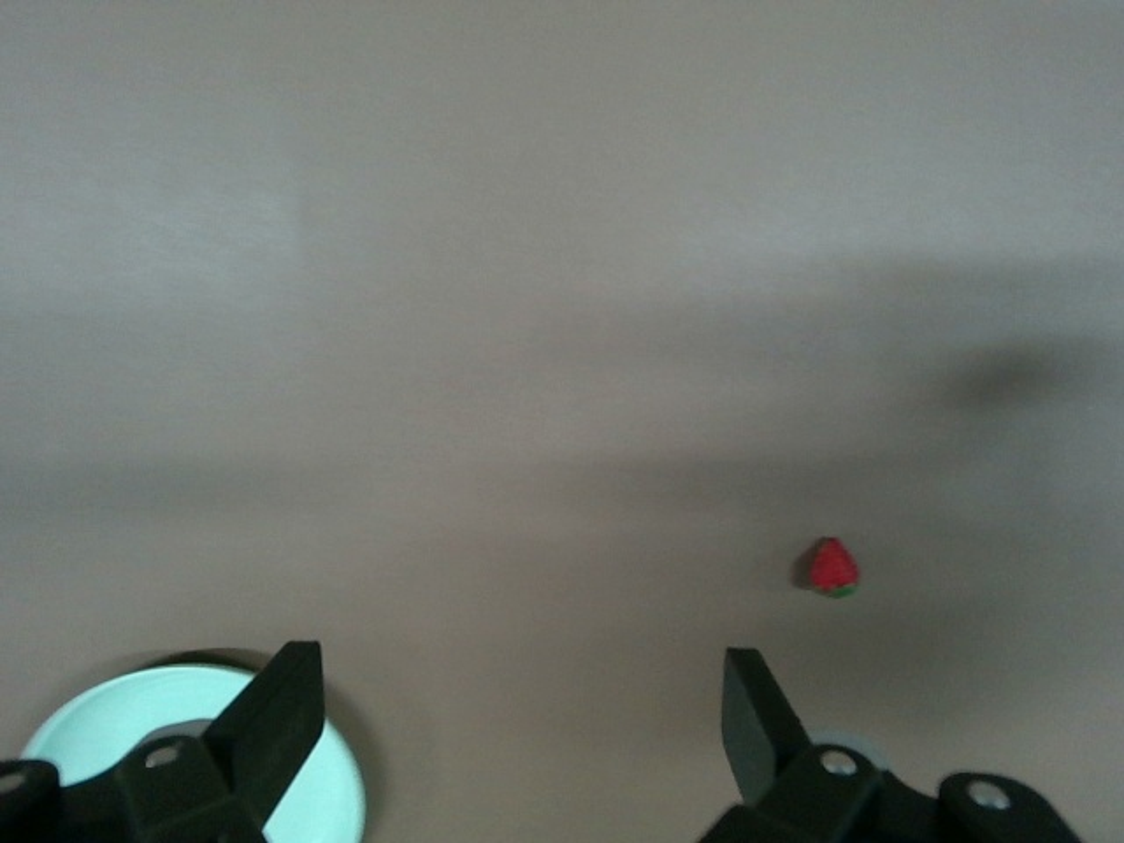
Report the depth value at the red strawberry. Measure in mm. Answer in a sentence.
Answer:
The camera is 442 millimetres from the red strawberry.
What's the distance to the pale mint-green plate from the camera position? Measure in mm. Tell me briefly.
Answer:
Looks like 415 millimetres.
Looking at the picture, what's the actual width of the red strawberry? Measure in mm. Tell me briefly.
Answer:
Around 28 millimetres, I'd say.
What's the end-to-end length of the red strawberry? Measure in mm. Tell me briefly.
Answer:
Somewhere around 40 millimetres.
